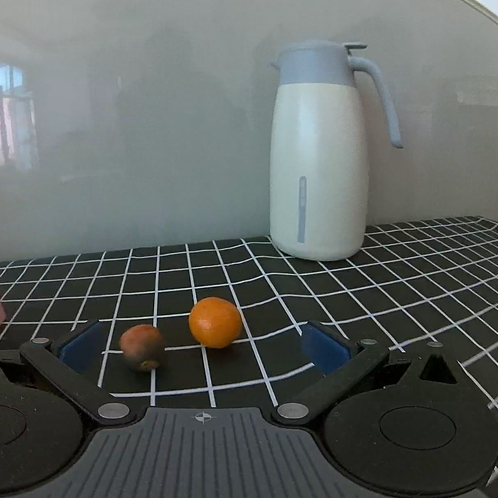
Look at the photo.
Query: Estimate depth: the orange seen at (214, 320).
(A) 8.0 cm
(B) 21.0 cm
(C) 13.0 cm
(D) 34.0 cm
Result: B
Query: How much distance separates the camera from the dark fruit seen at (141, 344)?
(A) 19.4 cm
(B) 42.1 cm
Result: A
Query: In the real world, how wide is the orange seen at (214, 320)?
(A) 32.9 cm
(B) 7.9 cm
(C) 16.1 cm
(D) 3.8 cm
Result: D
